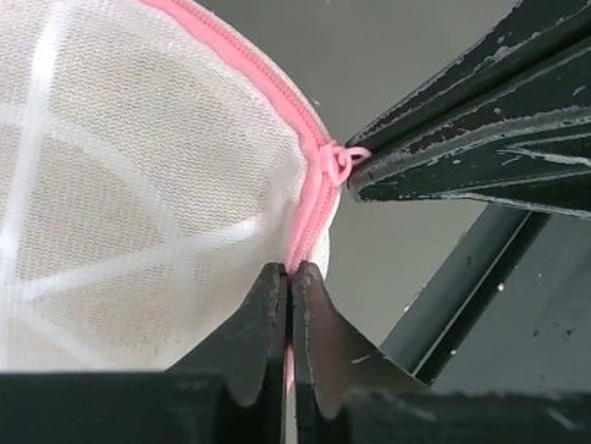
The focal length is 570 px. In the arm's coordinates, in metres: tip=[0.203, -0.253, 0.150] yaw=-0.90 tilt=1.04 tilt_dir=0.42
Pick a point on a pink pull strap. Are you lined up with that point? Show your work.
Pink pull strap: pixel (339, 160)
Going straight down, the gripper lands at: (185, 275)
Gap right in the picture ≈ 0.001 m
Gap up in the picture ≈ 0.027 m
Picture right, in the arm's axes = (cos(yaw), sin(yaw)) = (cos(-0.90), sin(-0.90)) = (0.622, -0.783)
Picture up, in the arm's axes = (-sin(yaw), cos(yaw)) = (0.783, 0.622)
Move = gap right × picture right + gap up × picture up = 0.001 × (0.622, -0.783) + 0.027 × (0.783, 0.622) = (0.022, 0.016) m
Goal = tip + move = (0.203, -0.253) + (0.022, 0.016) = (0.225, -0.237) m
Length of the move = √(0.022² + 0.016²) = 0.027 m
Lined up (within 0.02 m)? 0.027 ≥ 0.02, so no
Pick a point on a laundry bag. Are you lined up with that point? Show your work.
Laundry bag: pixel (67, 165)
Going straight down, the gripper lands at: (185, 275)
Gap right in the picture ≈ -0.056 m
Gap up in the picture ≈ 0.026 m
Picture right, in the arm's axes = (cos(yaw), sin(yaw)) = (cos(-0.90), sin(-0.90)) = (0.622, -0.783)
Picture up, in the arm's axes = (-sin(yaw), cos(yaw)) = (0.783, 0.622)
Move = gap right × picture right + gap up × picture up = -0.056 × (0.622, -0.783) + 0.026 × (0.783, 0.622) = (-0.014, 0.060) m
Goal = tip + move = (0.203, -0.253) + (-0.014, 0.060) = (0.189, -0.193) m
Length of the move = √((-0.014)² + 0.060²) = 0.062 m
Lined up (within 0.02 m)? 0.062 ≥ 0.02, so no
